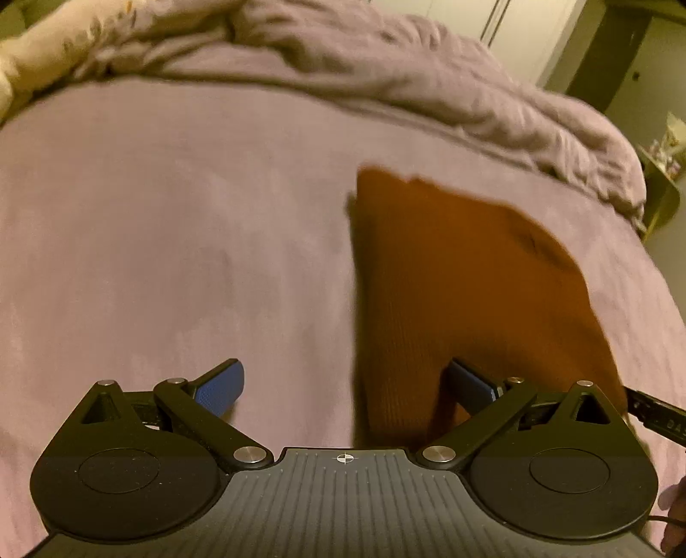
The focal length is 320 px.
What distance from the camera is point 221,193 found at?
0.267 meters

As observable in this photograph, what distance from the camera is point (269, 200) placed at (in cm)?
27.6

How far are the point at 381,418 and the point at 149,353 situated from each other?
13.8 cm

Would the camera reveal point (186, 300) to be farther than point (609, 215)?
No

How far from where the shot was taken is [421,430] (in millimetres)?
137

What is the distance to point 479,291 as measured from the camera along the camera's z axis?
18.5 cm

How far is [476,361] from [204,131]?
374 mm

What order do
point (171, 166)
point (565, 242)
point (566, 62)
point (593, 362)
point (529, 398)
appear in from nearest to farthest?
1. point (529, 398)
2. point (593, 362)
3. point (171, 166)
4. point (565, 242)
5. point (566, 62)

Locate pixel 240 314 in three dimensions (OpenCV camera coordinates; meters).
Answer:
(-0.067, 0.019, 0.199)

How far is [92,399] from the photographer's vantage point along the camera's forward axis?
70 mm

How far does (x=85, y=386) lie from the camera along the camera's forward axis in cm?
13.6

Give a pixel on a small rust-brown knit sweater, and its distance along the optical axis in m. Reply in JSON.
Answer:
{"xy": [463, 292], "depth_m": 0.179}

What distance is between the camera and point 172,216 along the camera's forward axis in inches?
9.31

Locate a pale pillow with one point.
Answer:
[51, 43]

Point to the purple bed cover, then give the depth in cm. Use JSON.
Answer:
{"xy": [171, 223], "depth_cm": 23.1}

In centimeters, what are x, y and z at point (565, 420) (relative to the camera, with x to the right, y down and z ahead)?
(5.8, 3.6, 6.4)

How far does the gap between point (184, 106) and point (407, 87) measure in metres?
0.356

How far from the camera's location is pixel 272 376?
6.97 inches

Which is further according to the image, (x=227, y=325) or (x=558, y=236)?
(x=558, y=236)

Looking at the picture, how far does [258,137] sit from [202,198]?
0.134 meters
